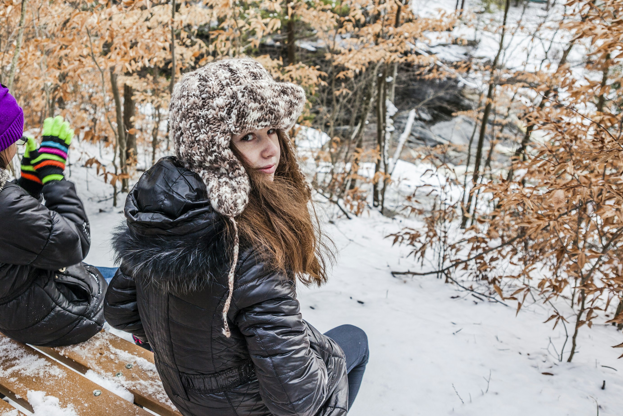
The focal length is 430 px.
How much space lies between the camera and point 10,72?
3.70 meters

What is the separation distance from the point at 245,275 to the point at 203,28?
9807mm

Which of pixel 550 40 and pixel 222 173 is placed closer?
pixel 222 173

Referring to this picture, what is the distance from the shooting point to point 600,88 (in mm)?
3084

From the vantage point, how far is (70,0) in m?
3.36

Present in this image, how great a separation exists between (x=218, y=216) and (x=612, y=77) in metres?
3.73

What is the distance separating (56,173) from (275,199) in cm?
126

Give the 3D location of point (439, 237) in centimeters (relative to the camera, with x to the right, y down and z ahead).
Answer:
(131, 30, 460)

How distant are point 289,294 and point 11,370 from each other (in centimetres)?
140

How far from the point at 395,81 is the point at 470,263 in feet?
15.8

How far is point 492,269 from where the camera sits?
434cm

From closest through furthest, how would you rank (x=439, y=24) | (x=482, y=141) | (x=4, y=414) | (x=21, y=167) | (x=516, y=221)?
1. (x=4, y=414)
2. (x=21, y=167)
3. (x=516, y=221)
4. (x=439, y=24)
5. (x=482, y=141)

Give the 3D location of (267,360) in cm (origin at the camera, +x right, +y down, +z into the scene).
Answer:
(-14, 46, 130)

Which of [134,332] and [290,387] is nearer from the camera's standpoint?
[290,387]

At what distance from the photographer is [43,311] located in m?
1.80

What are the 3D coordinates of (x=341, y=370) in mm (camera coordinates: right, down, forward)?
(116, 661, 1792)

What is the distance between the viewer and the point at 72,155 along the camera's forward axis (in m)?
7.73

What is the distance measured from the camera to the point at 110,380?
183 centimetres

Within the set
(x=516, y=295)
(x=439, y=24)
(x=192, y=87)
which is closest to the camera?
(x=192, y=87)

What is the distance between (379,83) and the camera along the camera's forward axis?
28.5ft

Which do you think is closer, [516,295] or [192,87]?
[192,87]

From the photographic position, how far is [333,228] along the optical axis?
583cm

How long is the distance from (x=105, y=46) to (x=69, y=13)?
1223 millimetres
